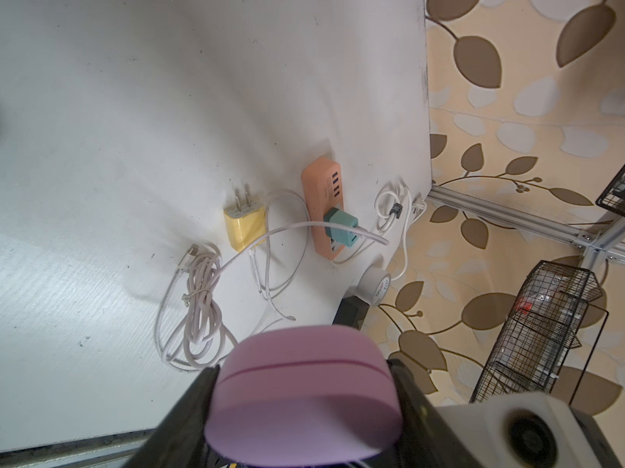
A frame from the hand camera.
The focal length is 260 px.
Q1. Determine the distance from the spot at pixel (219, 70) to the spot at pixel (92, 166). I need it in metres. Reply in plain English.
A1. The estimated distance from the spot at pixel (92, 166) to the spot at pixel (219, 70) is 0.125 metres.

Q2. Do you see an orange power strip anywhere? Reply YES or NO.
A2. YES.

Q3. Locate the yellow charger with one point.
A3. (245, 222)

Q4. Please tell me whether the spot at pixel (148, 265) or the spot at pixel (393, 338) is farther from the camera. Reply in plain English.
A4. From the camera's viewpoint, the farther of the spot at pixel (148, 265) and the spot at pixel (393, 338) is the spot at pixel (393, 338).

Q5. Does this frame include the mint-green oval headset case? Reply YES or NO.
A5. NO.

